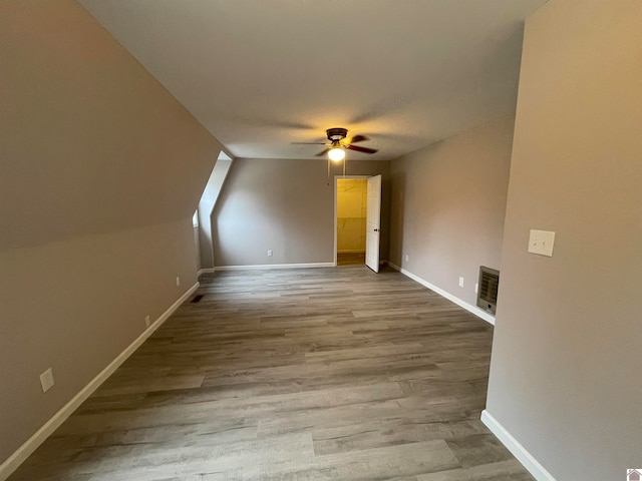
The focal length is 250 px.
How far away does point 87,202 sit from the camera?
172 centimetres

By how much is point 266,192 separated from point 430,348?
13.4 ft

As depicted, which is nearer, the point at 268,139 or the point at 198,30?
the point at 198,30

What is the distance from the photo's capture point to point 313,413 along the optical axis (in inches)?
66.4

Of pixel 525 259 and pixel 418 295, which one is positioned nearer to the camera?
pixel 525 259

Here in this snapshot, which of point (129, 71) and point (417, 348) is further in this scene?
point (417, 348)

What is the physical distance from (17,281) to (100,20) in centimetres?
145

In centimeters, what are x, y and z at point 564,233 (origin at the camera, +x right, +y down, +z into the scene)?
(111, -3, 115)

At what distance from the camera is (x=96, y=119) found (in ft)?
4.91

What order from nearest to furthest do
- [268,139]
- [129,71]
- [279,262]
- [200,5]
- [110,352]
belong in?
[200,5]
[129,71]
[110,352]
[268,139]
[279,262]

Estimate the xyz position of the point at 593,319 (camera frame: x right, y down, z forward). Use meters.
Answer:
(1.13, 0.33, 1.04)

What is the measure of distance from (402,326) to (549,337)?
1.75 metres

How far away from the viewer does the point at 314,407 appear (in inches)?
68.5

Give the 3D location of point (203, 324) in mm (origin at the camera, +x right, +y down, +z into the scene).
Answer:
(-1392, 989, 2971)

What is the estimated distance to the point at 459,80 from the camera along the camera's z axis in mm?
1926

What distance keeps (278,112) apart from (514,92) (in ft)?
6.86

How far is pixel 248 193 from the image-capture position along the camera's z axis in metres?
5.17

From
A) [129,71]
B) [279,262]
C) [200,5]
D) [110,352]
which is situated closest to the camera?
[200,5]

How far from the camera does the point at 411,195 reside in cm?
469

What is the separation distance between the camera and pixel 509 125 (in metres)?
2.63

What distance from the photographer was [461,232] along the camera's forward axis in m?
3.41

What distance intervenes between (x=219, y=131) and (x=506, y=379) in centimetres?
363

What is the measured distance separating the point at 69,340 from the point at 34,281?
483 mm
